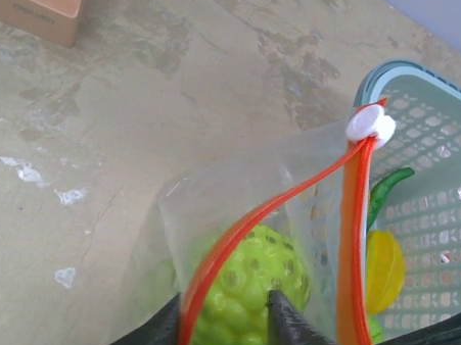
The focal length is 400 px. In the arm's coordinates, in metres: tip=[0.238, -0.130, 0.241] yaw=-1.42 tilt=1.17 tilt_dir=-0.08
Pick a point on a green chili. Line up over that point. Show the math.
Green chili: pixel (383, 187)
Spot straight below the gripper: (113, 325)
Gap right in the image ≈ 0.269 m
Gap up in the image ≈ 0.155 m
Image right, in the arm's axes = (cos(yaw), sin(yaw)) = (cos(-1.42), sin(-1.42)) = (0.150, -0.989)
Image up, in the arm's axes = (-sin(yaw), cos(yaw)) = (0.989, 0.150)
Move = gap right * image right + gap up * image up = 0.269 * (0.150, -0.989) + 0.155 * (0.989, 0.150) = (0.194, -0.243) m
Goal = tip + move = (0.238, -0.130) + (0.194, -0.243) = (0.432, -0.373) m
Distance to move = sqrt(0.194^2 + (-0.243)^2) = 0.311 m
Lined up already (within 0.02 m)? 0.311 >= 0.02, so no
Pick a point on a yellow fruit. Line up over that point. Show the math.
Yellow fruit: pixel (385, 264)
Spot straight below the gripper: (113, 325)
Gap right in the image ≈ 0.270 m
Gap up in the image ≈ 0.067 m
Image right, in the arm's axes = (cos(yaw), sin(yaw)) = (cos(-1.42), sin(-1.42)) = (0.150, -0.989)
Image up, in the arm's axes = (-sin(yaw), cos(yaw)) = (0.989, 0.150)
Move = gap right * image right + gap up * image up = 0.270 * (0.150, -0.989) + 0.067 * (0.989, 0.150) = (0.107, -0.257) m
Goal = tip + move = (0.238, -0.130) + (0.107, -0.257) = (0.345, -0.387) m
Distance to move = sqrt(0.107^2 + (-0.257)^2) = 0.278 m
Lined up already (within 0.02 m)? 0.278 >= 0.02, so no
